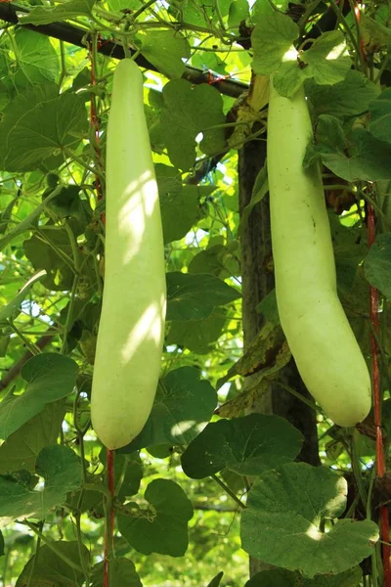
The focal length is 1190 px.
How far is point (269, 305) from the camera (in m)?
1.93
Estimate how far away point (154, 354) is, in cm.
143.4
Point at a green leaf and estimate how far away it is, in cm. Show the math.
Pixel: (301, 521)
Edge pixels: (248, 496), (371, 553)
Span in pixels = √((371 - 248)² + (553 - 496)²) = 136 px
True span ≈ 17.5 cm
Depth = focal length × true span / span in pixels = 1190 × 17.5 / 136 = 153.1 cm
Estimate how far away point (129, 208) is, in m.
1.54
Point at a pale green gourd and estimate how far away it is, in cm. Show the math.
Pixel: (129, 273)
Edge pixels: (126, 443), (132, 62)
Span in pixels = √((132 - 126)² + (443 - 62)²) = 381 px
True span ≈ 47.5 cm
Depth = focal length × true span / span in pixels = 1190 × 47.5 / 381 = 148.4 cm
